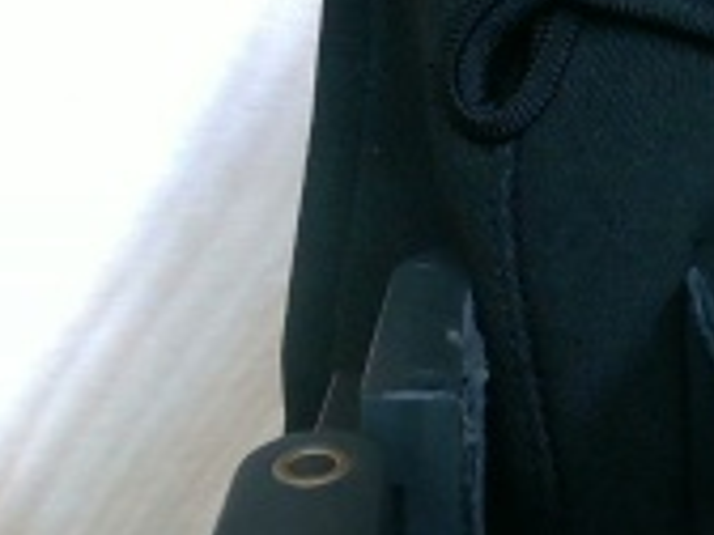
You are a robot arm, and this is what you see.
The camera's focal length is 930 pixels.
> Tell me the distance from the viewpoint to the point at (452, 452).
3 inches.
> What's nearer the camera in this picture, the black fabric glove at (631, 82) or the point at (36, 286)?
The black fabric glove at (631, 82).
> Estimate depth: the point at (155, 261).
8 inches.
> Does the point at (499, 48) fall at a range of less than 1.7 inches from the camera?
No.
